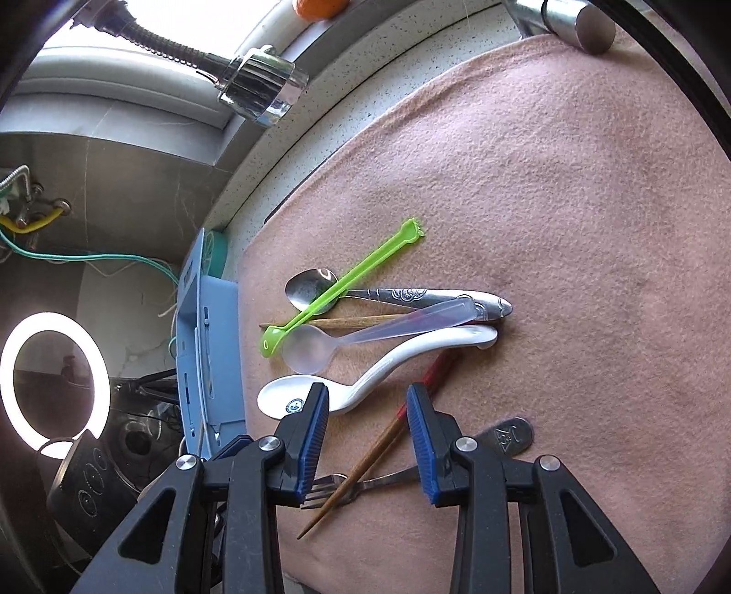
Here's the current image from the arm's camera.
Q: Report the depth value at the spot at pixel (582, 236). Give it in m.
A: 0.089 meters
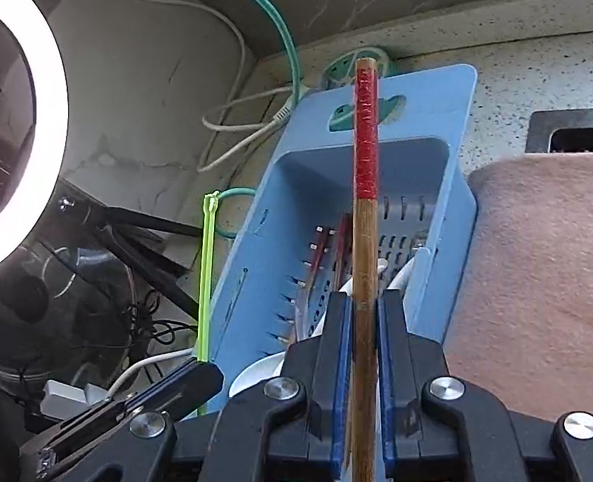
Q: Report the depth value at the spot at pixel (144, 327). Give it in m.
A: 0.543 meters
